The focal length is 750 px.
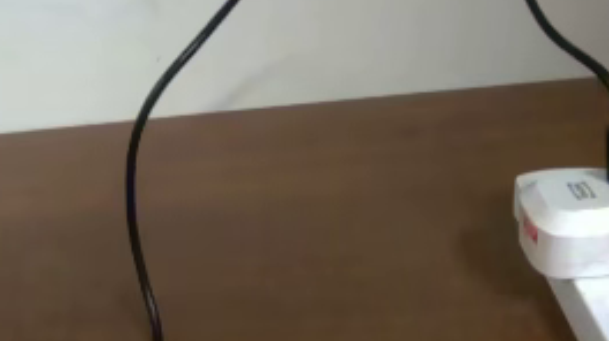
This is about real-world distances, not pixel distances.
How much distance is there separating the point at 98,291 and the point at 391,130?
0.257m

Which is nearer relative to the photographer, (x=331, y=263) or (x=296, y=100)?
(x=331, y=263)

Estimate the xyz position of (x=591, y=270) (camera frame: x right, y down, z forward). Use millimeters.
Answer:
(127, 45, 351)

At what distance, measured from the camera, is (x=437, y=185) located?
0.489 metres

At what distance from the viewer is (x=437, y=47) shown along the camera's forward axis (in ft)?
2.040

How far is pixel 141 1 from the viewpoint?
1.926 ft

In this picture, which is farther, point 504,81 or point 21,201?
point 504,81

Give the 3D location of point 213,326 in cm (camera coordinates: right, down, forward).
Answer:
(-4.7, 7.9, 37.7)

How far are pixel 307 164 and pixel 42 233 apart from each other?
18.6 centimetres

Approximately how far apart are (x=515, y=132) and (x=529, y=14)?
120 mm

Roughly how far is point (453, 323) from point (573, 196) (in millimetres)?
81

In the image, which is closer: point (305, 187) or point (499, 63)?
point (305, 187)

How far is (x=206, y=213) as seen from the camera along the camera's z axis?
0.478 meters

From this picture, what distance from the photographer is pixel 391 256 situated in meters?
0.421

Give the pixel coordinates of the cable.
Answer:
(132, 206)

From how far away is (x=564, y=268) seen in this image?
1.160ft

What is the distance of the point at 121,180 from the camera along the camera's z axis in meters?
0.527

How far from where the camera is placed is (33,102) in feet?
2.030
